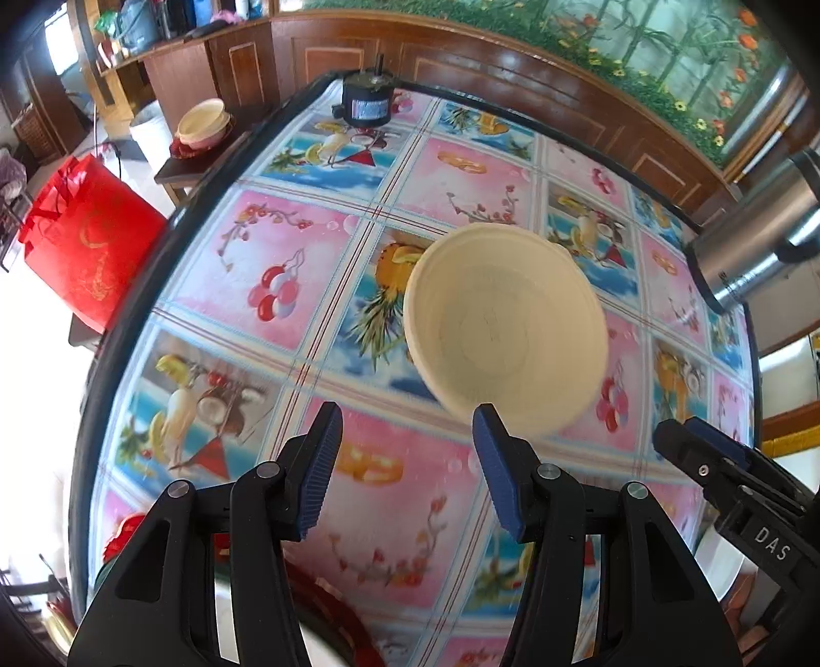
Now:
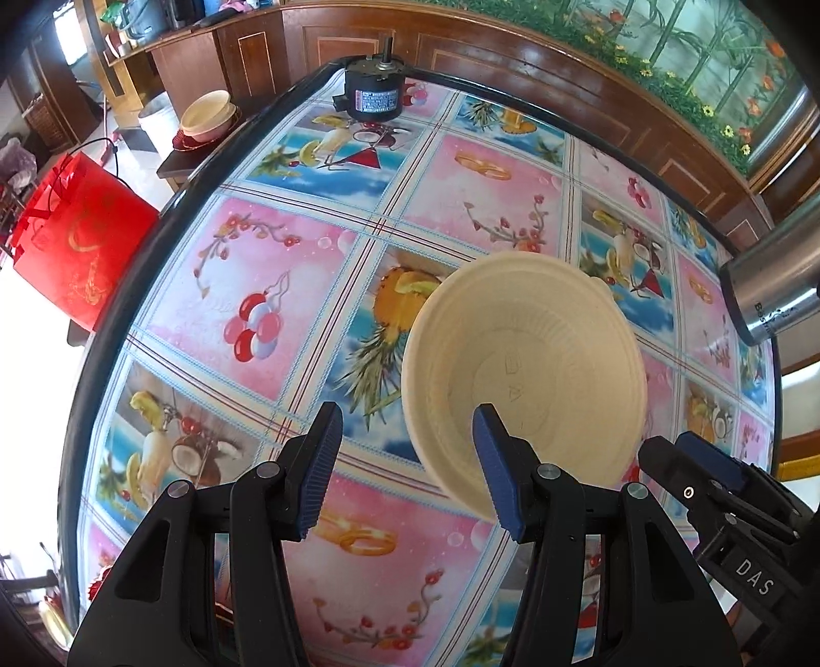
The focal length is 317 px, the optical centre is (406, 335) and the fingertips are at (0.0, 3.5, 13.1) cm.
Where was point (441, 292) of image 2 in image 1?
[427, 257]
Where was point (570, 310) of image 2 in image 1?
[538, 272]
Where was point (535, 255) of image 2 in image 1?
[506, 226]
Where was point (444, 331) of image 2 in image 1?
[432, 289]
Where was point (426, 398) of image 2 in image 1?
[422, 344]
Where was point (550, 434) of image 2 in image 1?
[529, 372]
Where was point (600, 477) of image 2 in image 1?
[573, 402]
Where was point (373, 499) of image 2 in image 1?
[381, 430]
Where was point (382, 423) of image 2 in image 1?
[386, 364]
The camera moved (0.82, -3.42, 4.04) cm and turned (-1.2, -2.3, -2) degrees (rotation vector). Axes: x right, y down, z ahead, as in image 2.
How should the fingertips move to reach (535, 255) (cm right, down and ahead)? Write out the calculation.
Same point in image 1: (506, 226)
Lens distortion: too large to triangulate
Depth by eye: about 16.1 cm
Right of the camera: about 7.1 cm
Down from the camera: about -4.4 cm
From the fingertips = (right, down, depth) - fingertips = (7.1, -4.4, 16.1) - (0.0, 3.5, 13.1) = (7.1, -7.9, 3.0) cm
Between the fingers? no
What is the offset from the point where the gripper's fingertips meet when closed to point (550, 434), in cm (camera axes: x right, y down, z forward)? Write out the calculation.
Same point in image 1: (529, 372)
Lens distortion: too large to triangulate
Depth by eye: about 17.8 cm
Right of the camera: about 9.0 cm
Down from the camera: about 6.2 cm
From the fingertips = (right, down, depth) - fingertips = (9.0, 6.2, 17.8) - (0.0, 3.5, 13.1) = (9.0, 2.7, 4.7) cm
Between the fingers? no
